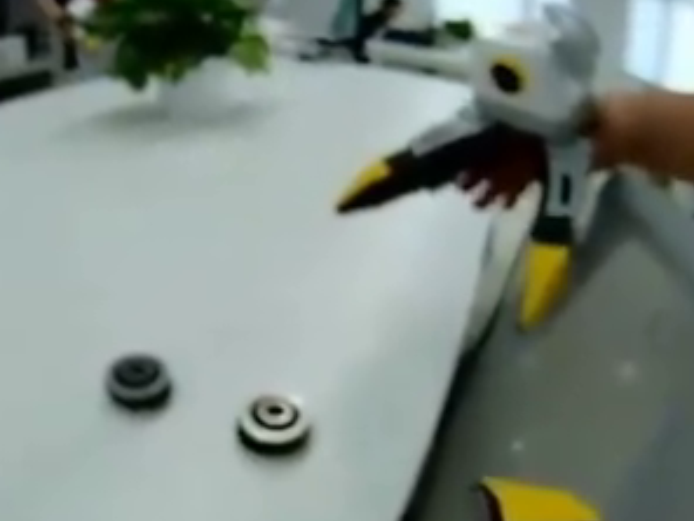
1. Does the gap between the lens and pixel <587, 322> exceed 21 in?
no
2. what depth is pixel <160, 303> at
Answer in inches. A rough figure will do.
15 in
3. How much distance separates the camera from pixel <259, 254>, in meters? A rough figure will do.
0.49 m
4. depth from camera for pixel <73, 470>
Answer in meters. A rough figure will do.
0.24 m
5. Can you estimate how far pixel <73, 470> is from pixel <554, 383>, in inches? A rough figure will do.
12 in
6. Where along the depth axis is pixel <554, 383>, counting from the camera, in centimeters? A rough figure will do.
31 cm
